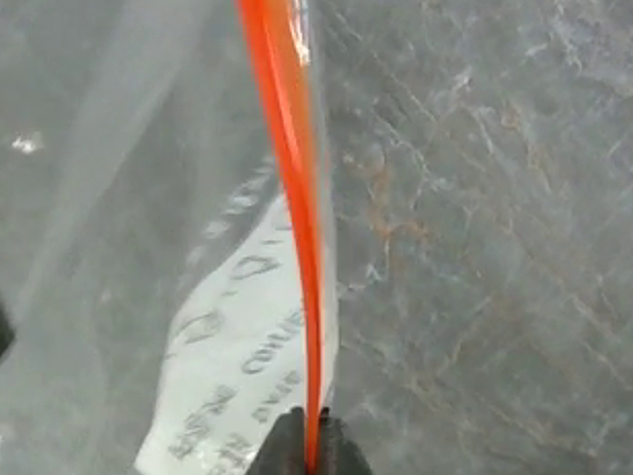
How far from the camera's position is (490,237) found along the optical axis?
0.39 m

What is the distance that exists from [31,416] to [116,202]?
0.321 ft

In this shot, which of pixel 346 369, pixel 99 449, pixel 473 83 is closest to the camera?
pixel 99 449

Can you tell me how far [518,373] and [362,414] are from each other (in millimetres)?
80

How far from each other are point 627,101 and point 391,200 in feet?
0.44

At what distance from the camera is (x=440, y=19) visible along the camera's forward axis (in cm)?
38.9

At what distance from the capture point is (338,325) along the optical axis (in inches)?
14.44

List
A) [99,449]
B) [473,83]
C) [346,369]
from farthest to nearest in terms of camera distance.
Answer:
[473,83] > [346,369] > [99,449]

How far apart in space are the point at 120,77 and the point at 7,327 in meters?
0.22

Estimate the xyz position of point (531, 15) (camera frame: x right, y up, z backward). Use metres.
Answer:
(0.104, 0.106, -0.399)

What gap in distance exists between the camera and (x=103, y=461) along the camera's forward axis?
1.114 ft

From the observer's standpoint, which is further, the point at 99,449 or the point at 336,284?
the point at 336,284

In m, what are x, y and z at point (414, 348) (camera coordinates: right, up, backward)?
(0.046, -0.052, -0.373)

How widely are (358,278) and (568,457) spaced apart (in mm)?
139

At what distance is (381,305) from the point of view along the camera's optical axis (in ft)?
1.22

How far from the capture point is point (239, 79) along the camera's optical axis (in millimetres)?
362

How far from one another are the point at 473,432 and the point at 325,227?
0.397 ft

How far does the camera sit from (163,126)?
35.5cm

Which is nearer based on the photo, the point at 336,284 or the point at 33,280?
the point at 33,280

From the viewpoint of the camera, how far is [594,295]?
39.6 cm

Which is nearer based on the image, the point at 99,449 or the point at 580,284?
the point at 99,449

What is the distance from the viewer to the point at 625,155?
405mm

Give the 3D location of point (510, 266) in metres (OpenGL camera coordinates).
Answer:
(0.094, -0.014, -0.387)
